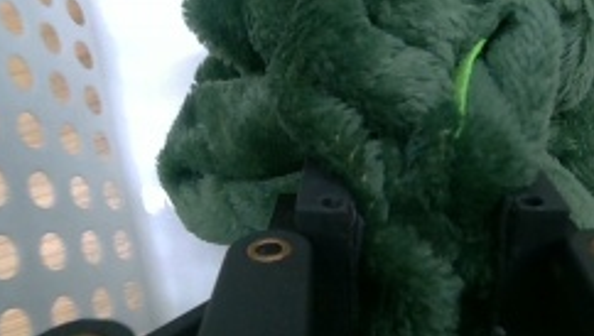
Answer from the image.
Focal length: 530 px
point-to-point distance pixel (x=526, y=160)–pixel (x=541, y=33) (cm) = 2.0
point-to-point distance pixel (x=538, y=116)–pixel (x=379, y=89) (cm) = 2.6
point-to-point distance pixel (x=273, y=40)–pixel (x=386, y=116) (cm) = 2.5
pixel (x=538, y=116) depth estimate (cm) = 7.8
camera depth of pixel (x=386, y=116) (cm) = 7.6
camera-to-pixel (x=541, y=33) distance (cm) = 7.7
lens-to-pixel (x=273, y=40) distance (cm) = 8.8
